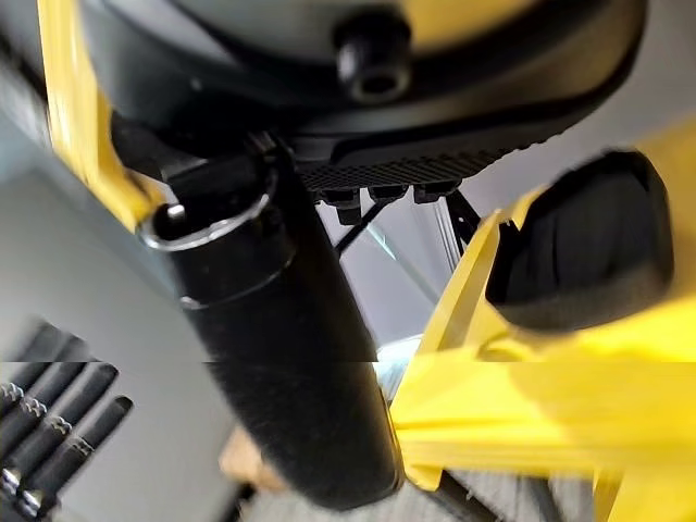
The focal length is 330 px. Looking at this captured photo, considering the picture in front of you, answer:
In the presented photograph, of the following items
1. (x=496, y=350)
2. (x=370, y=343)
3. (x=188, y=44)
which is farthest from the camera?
(x=496, y=350)

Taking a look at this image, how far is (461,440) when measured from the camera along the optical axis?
0.851 feet

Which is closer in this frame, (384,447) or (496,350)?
(384,447)

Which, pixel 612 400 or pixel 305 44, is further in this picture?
pixel 612 400

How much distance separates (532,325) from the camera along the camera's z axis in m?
0.27

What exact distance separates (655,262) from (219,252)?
28.2 centimetres

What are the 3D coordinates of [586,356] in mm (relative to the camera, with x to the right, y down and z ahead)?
(169, 61, 230)

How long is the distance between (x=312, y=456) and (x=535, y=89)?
0.08 metres

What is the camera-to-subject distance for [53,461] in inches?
8.73

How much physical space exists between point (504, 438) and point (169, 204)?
0.26 metres

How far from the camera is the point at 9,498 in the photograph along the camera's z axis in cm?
20.4

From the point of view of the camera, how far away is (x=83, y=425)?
0.23 metres

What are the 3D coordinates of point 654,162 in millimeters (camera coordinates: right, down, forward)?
(325, -113, 342)

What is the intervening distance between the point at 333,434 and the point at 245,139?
0.188 feet

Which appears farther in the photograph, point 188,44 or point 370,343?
point 370,343

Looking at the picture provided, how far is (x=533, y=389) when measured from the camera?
0.798 feet

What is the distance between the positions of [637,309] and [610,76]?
0.23 meters

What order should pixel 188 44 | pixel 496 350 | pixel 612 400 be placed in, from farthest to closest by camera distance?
pixel 496 350 > pixel 612 400 > pixel 188 44

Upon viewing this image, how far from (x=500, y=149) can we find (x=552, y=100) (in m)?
0.01

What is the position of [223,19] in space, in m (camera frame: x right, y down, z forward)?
(-0.016, -0.033, 0.043)

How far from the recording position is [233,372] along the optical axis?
5.8 cm

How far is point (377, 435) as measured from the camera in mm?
69

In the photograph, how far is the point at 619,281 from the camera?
0.22m
